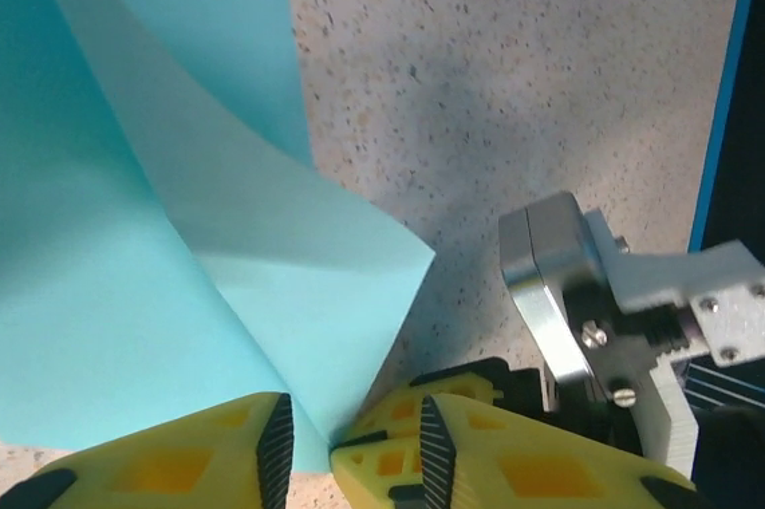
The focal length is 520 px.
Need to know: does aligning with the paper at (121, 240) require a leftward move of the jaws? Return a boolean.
True
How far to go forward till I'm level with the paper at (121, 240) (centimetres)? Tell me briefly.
Estimated 3.8 cm.
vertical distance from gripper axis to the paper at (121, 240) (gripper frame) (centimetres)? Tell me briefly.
A correction of 1.5 cm up.
